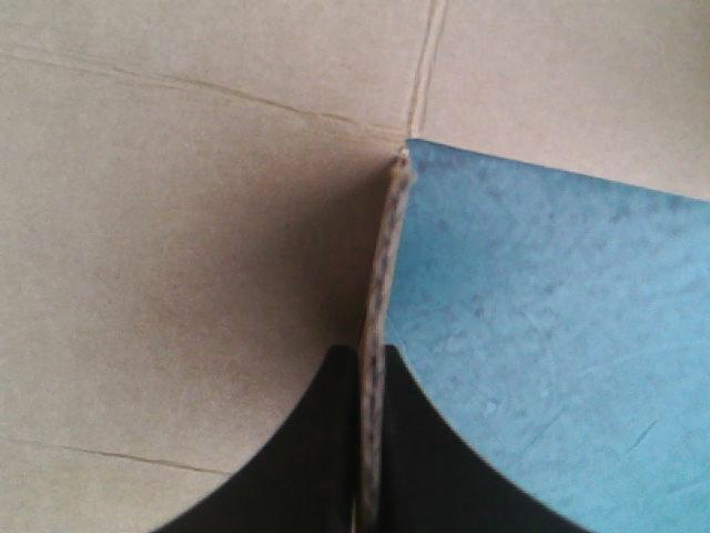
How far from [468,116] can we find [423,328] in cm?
5.8

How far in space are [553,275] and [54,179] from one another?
0.13 meters

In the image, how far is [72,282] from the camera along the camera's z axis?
0.468ft

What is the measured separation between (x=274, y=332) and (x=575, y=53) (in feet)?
0.35

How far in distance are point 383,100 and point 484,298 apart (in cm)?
6.0

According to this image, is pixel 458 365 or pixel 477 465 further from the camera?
pixel 458 365

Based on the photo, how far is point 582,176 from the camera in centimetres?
14.6

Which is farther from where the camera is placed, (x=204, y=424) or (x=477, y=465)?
(x=204, y=424)

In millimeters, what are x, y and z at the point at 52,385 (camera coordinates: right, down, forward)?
(-81, 39, 148)

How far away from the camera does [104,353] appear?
0.483 feet

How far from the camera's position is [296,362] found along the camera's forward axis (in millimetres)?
152

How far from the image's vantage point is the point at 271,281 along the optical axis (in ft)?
0.48

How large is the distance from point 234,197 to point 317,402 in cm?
6.6

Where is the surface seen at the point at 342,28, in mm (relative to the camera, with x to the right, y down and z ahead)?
(-3, -51, 133)

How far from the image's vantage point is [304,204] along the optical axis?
5.61 inches

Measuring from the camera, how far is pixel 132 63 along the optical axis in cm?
13.2

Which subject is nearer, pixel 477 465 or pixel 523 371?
pixel 477 465

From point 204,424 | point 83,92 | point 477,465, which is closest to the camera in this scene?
point 477,465

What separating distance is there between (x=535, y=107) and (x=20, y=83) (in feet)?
0.41

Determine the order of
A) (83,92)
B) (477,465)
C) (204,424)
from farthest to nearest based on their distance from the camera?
(204,424) → (83,92) → (477,465)

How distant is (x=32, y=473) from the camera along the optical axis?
0.15 metres

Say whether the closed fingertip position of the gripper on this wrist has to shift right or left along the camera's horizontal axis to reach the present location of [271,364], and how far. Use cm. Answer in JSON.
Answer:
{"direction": "left", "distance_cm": 2.4}

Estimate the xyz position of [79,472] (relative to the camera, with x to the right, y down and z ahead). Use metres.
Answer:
(-0.076, 0.065, 0.154)

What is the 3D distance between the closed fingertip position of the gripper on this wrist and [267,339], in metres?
0.04

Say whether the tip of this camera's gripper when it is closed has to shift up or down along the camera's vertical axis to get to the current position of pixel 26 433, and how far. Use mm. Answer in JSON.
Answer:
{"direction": "down", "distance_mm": 20}

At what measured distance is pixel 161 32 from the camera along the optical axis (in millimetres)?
131

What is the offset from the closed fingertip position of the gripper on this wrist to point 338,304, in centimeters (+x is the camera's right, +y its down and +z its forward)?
(-0.5, -1.5, 2.7)
